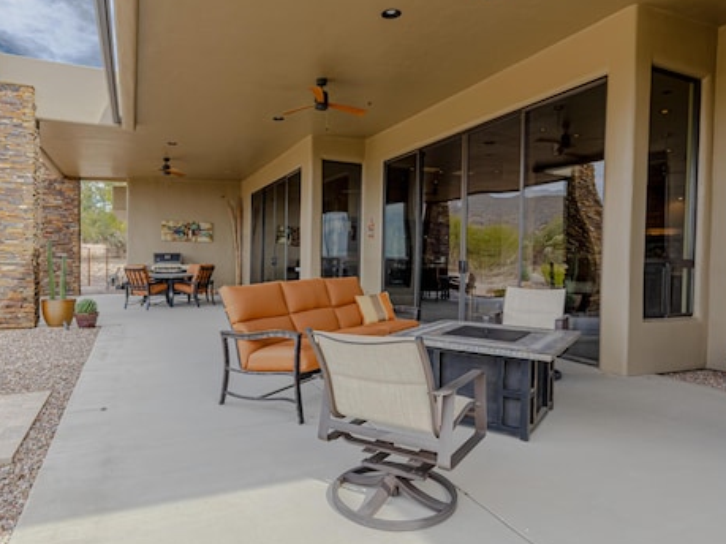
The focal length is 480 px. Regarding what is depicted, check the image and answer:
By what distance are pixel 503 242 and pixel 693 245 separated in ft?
6.13

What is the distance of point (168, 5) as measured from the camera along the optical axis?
4172mm

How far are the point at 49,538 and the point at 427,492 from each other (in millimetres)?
1563

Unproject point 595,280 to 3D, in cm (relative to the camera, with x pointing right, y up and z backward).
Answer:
(235, -9, -499)

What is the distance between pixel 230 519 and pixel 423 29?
4474mm

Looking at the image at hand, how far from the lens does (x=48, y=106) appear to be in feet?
24.8

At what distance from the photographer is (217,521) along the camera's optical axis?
6.37ft

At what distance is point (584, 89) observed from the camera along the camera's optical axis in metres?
4.91

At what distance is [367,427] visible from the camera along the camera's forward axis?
6.78 ft

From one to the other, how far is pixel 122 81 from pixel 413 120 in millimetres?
4172

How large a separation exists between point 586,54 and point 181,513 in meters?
5.12

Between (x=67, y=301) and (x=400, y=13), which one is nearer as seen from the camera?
(x=400, y=13)

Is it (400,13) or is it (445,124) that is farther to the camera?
(445,124)

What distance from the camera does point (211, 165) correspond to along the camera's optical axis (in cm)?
1183

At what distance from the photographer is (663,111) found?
479 cm

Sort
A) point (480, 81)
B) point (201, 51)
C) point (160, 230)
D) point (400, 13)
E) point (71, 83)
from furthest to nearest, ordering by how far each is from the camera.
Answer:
point (160, 230), point (71, 83), point (480, 81), point (201, 51), point (400, 13)

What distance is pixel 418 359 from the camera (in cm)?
185

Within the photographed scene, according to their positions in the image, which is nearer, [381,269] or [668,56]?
[668,56]

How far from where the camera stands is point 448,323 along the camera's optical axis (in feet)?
12.8

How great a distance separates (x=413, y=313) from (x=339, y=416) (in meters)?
5.69

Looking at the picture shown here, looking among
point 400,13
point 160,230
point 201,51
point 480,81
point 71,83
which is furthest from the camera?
point 160,230

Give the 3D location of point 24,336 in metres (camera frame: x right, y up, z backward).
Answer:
(-4.50, -0.85, -6.14)

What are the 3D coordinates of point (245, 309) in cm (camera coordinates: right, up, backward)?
(-91, -29, -365)
